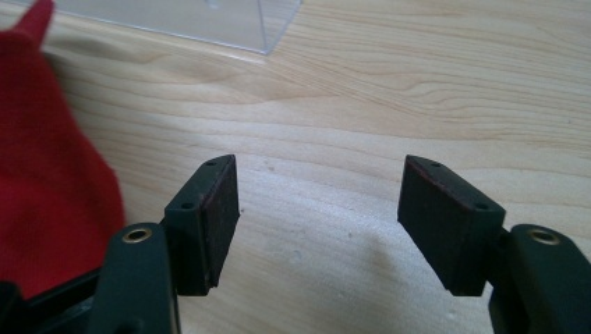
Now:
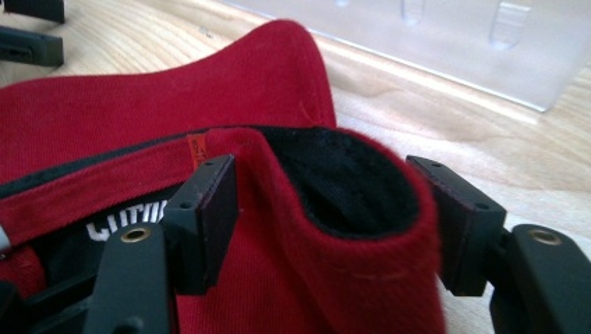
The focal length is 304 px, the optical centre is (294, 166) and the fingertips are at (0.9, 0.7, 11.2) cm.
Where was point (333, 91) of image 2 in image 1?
[115, 63]
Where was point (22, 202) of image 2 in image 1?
out of view
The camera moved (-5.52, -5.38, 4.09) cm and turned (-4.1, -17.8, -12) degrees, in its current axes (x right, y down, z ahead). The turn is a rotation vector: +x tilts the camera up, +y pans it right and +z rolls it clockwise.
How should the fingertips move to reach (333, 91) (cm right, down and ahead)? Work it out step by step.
In image 1: (115, 63)
Lens distortion: small
Without the rotation = (115, 63) rotated by (4.1, 17.8, 12) degrees = (246, 28)
Disparity in x = 246 − 333 = -87 px
Pixels from centre = 246 − 294 = -48 px
Depth = (focal length × move right − pixels from centre × move ahead) / disparity = (304 × (-5.52) − (-48) × 4.09) / (-87) = (-1678.08 − (-196.32)) / (-87) = -1481.76 / (-87) = 17.0 cm
Right of the camera = (x − centre x) × depth / focal length = (333 − 294) × 17.0 / 304 = 2.2 cm
Down from the camera = (y − centre y) × depth / focal length = (91 − 166) × 17.0 / 304 = -4.2 cm
Offset = (right, down, depth) − fingertips = (2.2, -4.2, 17.0) − (0.9, 0.7, 11.2) = (1.3, -4.9, 5.8) cm
Between the fingers? no
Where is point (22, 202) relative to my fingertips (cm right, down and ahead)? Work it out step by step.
In image 1: out of view, so can't triangulate
Depth by eye ≈ 9.9 cm
Right of the camera = (x − centre x) × depth / focal length = (22 − 294) × 9.9 / 304 = -8.9 cm
Down from the camera = (y − centre y) × depth / focal length = (202 − 166) × 9.9 / 304 = 1.2 cm
Offset = (right, down, depth) − fingertips = (-8.9, 1.2, 9.9) − (0.9, 0.7, 11.2) = (-9.8, 0.5, -1.3) cm
Between the fingers? no
